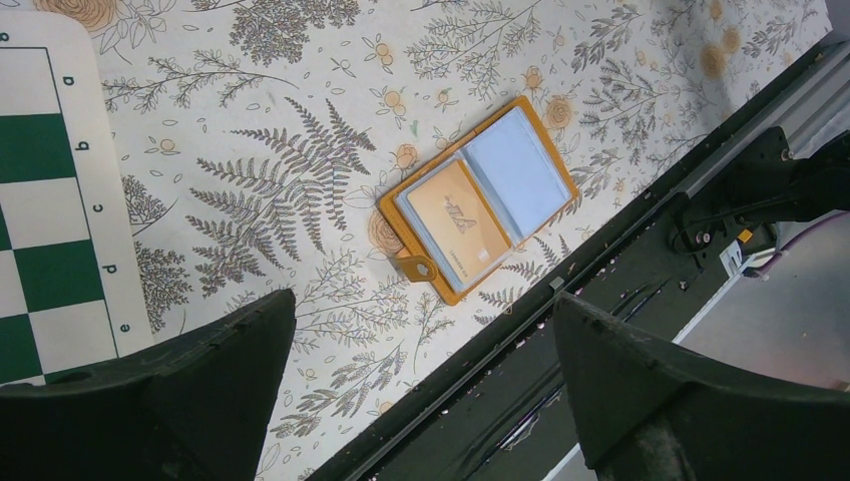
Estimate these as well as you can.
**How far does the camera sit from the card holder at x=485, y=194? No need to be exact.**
Depth: 35 cm.

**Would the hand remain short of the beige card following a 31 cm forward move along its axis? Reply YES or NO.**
NO

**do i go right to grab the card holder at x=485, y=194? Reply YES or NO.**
YES

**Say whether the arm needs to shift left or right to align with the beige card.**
Right, judging by the image.

